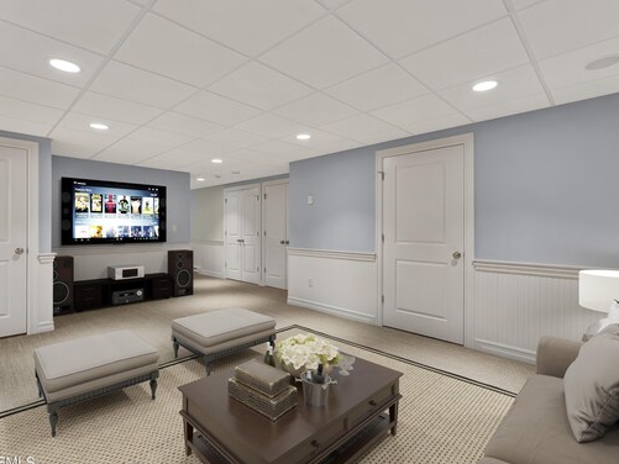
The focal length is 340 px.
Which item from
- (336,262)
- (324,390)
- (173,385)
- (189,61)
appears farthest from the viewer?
(336,262)

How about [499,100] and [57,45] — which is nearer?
[57,45]

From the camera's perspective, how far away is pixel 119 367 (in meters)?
2.41

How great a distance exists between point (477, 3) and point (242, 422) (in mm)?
2398

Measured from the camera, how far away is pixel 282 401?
5.68ft

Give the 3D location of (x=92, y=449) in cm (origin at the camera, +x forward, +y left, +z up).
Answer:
(203, 129, -129)

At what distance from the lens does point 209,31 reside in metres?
1.90

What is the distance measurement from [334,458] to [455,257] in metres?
2.68

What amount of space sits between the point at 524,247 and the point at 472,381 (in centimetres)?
143

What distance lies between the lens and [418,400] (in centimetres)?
262

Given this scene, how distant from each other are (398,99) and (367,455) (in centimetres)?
268

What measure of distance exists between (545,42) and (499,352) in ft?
9.49

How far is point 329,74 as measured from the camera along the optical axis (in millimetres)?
2445

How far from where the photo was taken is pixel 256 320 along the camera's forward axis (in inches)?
133

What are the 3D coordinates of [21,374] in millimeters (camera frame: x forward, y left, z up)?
(3017, 2562, -1266)

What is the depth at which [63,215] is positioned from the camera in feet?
17.1

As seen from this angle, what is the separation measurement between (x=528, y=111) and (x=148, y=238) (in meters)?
5.95

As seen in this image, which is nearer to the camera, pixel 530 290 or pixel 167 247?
pixel 530 290

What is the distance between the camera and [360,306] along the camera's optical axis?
4803 mm

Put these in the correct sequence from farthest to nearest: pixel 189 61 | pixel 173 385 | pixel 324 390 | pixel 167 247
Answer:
pixel 167 247, pixel 173 385, pixel 189 61, pixel 324 390

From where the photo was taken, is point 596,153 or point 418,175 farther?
point 418,175

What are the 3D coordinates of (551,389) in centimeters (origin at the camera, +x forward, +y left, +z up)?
(178, -127, -82)

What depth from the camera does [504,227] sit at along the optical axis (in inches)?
137
